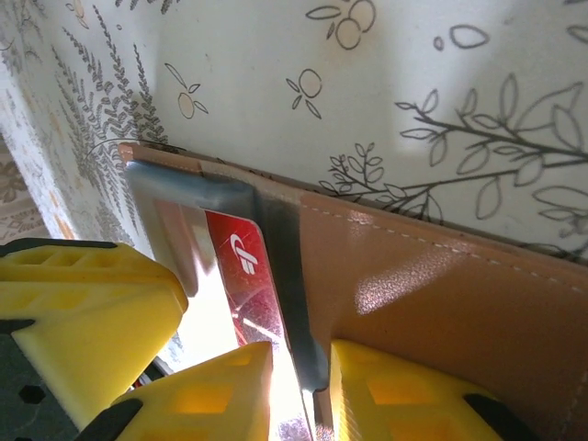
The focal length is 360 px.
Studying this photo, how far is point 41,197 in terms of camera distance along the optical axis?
43.0 cm

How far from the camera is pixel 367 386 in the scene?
68mm

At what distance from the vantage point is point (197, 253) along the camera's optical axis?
117mm

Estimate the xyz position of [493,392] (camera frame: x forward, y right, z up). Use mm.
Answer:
(67, 37, -33)

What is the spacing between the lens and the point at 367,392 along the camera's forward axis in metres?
0.066

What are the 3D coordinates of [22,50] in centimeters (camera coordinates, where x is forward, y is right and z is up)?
(22.1, -17.0, 10.5)

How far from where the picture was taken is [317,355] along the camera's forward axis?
0.100 m

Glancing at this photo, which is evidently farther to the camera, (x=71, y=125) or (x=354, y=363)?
(x=71, y=125)

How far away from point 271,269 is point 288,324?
0.054 ft

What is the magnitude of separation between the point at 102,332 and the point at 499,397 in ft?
0.317

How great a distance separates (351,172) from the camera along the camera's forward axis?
0.240 feet

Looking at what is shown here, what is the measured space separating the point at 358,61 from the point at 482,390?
6.2cm

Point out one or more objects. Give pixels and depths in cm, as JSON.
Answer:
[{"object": "open card holder", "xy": [441, 303], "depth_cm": 6.7}]

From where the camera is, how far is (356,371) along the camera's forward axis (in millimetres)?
72

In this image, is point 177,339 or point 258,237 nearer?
point 258,237

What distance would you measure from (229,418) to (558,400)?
5.5cm

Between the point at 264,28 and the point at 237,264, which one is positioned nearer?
the point at 264,28

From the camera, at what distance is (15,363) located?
0.088 m
